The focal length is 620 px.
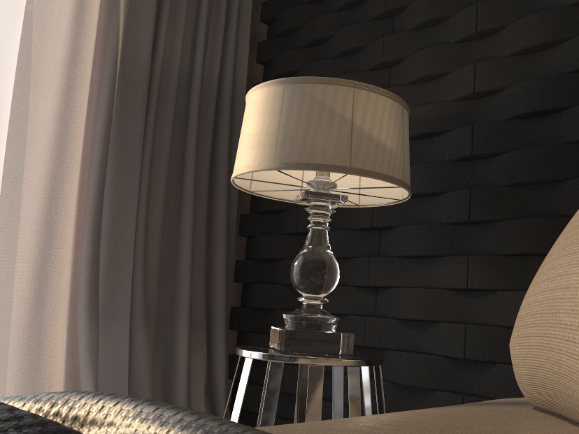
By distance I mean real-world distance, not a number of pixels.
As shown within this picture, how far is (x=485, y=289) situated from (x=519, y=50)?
2.31ft

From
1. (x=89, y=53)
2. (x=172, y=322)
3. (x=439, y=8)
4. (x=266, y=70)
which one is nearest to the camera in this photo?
(x=439, y=8)

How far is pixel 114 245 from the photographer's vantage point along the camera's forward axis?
2.34 meters

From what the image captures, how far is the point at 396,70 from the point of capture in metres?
2.16

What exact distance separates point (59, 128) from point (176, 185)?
1.75ft

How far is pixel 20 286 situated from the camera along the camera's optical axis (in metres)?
2.15

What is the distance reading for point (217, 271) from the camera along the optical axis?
262cm

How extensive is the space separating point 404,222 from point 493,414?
1.40 meters

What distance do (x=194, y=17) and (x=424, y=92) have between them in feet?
4.04

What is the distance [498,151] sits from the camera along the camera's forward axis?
5.73 ft

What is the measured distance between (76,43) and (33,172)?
50 cm

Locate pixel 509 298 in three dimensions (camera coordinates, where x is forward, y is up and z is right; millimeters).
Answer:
(1641, -225, 602)

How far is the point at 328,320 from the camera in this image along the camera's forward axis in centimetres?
149

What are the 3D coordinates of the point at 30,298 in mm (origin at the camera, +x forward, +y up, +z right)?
(2155, -270, -860)

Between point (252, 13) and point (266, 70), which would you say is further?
point (252, 13)

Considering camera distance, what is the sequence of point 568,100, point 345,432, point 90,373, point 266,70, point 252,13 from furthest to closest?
point 252,13
point 266,70
point 90,373
point 568,100
point 345,432

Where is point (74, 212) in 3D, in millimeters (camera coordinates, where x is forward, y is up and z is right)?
(2219, 15, -741)

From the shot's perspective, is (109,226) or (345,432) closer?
(345,432)

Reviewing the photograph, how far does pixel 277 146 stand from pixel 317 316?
1.37 ft

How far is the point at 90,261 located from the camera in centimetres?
219

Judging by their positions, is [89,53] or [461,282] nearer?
[461,282]

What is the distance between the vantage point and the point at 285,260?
243cm

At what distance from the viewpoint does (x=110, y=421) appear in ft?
1.14
